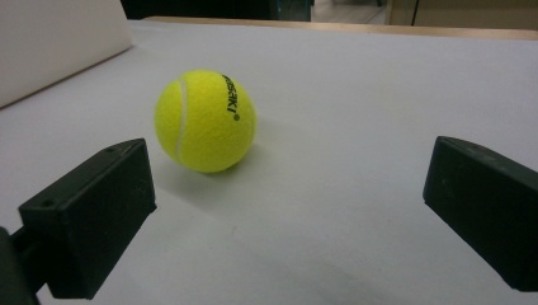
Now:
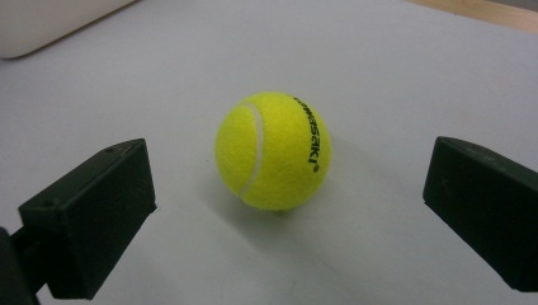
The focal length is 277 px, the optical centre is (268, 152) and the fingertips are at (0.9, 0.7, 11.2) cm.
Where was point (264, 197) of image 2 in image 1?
[195, 147]
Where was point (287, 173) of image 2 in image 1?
[209, 119]
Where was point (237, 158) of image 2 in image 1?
[168, 116]
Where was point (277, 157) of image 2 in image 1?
[198, 106]
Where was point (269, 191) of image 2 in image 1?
[197, 138]
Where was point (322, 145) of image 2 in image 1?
[241, 100]
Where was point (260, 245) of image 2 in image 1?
[203, 206]
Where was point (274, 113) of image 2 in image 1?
[195, 77]
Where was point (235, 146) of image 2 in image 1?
[166, 107]
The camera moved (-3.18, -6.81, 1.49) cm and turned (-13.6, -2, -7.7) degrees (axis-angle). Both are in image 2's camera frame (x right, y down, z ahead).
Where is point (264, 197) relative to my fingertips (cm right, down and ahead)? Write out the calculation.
Same point in image 1: (195, 147)
Lens distortion: small
Corrected for the turn = (195, 147) rotated by (13.6, 2, 7.7) degrees = (209, 71)
Disparity in y = 71 - 197 = -126 px
Pixels from centre = 71 - 152 = -81 px
Depth = (focal length * move down - pixels from centre * move ahead) / disparity = (277 * (-6.81) - (-81) * 1.49) / (-126) = (-1886.37 - (-120.69)) / (-126) = -1765.68 / (-126) = 14.0 cm
Right of the camera = (x - centre x) * depth / focal length = (264 - 268) * 14.0 / 277 = -0.2 cm
Down from the camera = (y - centre y) * depth / focal length = (197 - 152) * 14.0 / 277 = 2.3 cm
From the fingertips = (right, down, depth) - fingertips = (-0.2, 2.3, 14.0) - (0.9, 0.7, 11.2) = (-1.1, 1.6, 2.8) cm
Between the fingers? no
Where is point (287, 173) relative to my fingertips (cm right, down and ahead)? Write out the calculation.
Same point in image 1: (209, 119)
Lens distortion: small
Corrected for the turn = (209, 119) rotated by (13.6, 2, 7.7) degrees = (226, 42)
Disparity in y = 42 - 173 = -131 px
Pixels from centre = 42 - 152 = -110 px
Depth = (focal length * move down - pixels from centre * move ahead) / disparity = (277 * (-6.81) - (-110) * 1.49) / (-131) = (-1886.37 - (-163.9)) / (-131) = -1722.47 / (-131) = 13.1 cm
Right of the camera = (x - centre x) * depth / focal length = (287 - 268) * 13.1 / 277 = 0.9 cm
Down from the camera = (y - centre y) * depth / focal length = (173 - 152) * 13.1 / 277 = 1.0 cm
From the fingertips = (right, down, depth) - fingertips = (0.9, 1.0, 13.1) - (0.9, 0.7, 11.2) = (0.0, 0.3, 1.9) cm
Between the fingers? no
